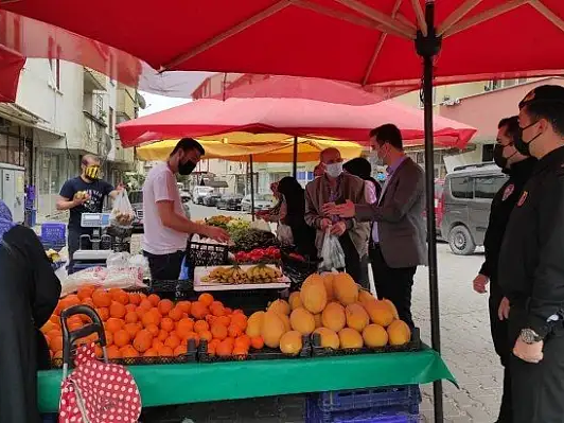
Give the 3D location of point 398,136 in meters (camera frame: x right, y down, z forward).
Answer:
(1.05, -0.68, 4.97)

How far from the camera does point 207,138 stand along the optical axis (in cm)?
891

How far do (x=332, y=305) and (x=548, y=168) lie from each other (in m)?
1.37

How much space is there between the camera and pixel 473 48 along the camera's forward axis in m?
3.92

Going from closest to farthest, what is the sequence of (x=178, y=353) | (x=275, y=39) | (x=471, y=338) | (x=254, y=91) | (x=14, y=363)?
(x=14, y=363), (x=178, y=353), (x=275, y=39), (x=254, y=91), (x=471, y=338)

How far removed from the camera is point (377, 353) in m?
3.02

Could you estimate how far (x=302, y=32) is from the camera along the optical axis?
3506mm

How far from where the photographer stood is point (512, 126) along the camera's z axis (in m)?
3.72

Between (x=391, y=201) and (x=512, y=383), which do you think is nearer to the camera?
(x=512, y=383)

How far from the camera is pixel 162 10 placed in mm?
2873

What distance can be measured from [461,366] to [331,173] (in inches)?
95.8

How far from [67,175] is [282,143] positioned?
76.8 ft

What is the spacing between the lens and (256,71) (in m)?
4.21

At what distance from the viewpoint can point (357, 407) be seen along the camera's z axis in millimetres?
2979

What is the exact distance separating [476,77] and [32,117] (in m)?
14.4

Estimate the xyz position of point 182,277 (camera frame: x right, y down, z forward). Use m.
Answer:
(-1.13, 0.75, 6.14)

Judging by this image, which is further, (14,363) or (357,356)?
(357,356)

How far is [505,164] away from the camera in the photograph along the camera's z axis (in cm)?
382

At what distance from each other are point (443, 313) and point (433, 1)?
583 cm

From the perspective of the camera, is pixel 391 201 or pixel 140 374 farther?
pixel 391 201

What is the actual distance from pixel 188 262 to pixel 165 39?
98.9 inches

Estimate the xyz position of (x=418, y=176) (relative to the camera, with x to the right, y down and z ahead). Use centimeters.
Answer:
(118, -30, 479)

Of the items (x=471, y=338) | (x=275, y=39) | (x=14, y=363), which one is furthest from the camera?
(x=471, y=338)
